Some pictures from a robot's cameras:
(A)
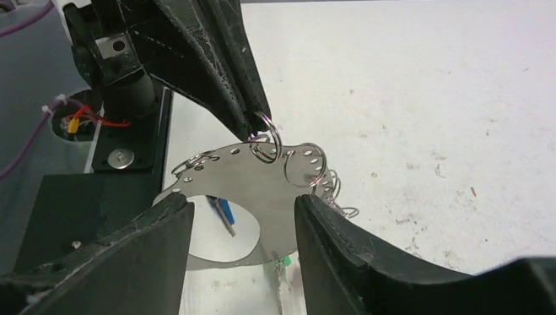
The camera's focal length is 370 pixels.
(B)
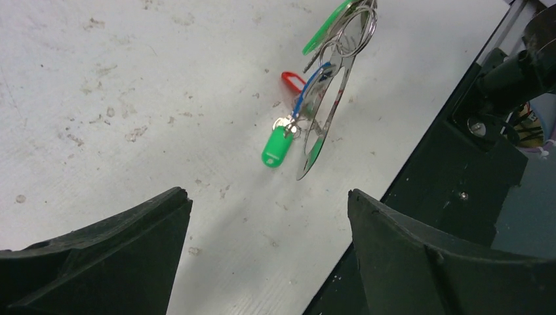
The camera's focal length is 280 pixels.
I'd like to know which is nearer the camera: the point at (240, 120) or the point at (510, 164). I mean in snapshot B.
the point at (240, 120)
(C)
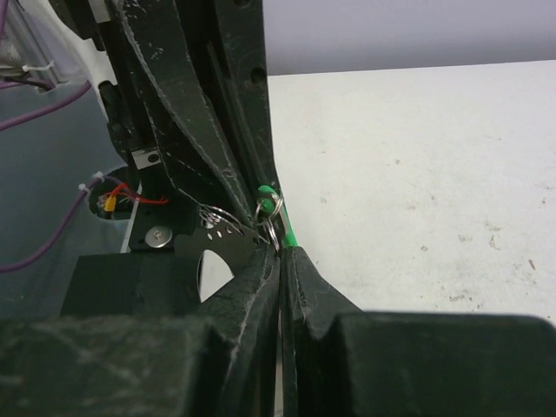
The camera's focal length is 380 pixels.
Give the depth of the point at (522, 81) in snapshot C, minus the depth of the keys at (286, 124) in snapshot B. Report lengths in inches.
11.6 inches
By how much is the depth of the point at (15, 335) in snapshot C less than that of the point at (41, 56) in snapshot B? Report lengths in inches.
9.3 inches
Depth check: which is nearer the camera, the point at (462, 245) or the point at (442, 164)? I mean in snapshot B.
the point at (462, 245)
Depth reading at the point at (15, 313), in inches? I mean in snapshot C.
about 15.0 inches
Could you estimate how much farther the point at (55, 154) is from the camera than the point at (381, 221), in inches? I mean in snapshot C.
about 4.0 inches
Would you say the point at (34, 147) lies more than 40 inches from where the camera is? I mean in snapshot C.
nope
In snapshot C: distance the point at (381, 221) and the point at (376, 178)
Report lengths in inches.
about 2.7 inches
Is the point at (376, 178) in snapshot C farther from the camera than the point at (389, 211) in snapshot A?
yep
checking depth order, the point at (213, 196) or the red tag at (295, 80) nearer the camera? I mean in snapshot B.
the point at (213, 196)
